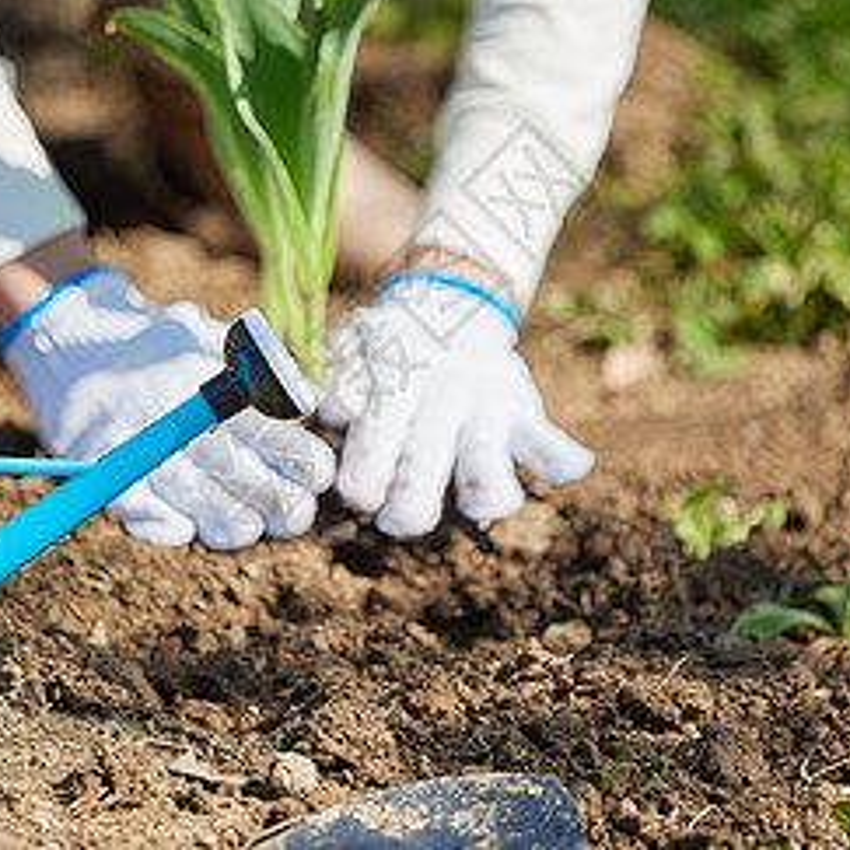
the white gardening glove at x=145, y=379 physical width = 0.11 m
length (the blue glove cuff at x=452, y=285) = 0.07 m
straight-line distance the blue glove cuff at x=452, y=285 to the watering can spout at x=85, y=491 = 0.34 m
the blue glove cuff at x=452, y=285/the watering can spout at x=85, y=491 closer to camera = the watering can spout
